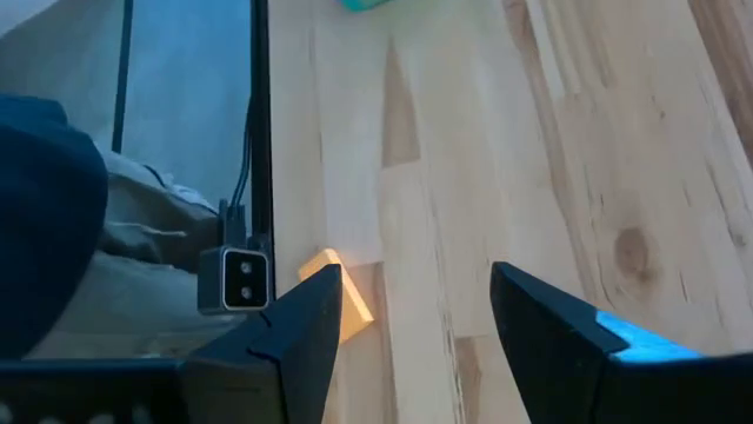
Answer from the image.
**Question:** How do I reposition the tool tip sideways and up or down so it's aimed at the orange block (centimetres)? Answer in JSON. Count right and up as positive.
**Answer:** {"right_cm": -2.9, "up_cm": -10.8}

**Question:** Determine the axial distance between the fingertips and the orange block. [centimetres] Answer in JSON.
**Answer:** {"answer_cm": 12.9}

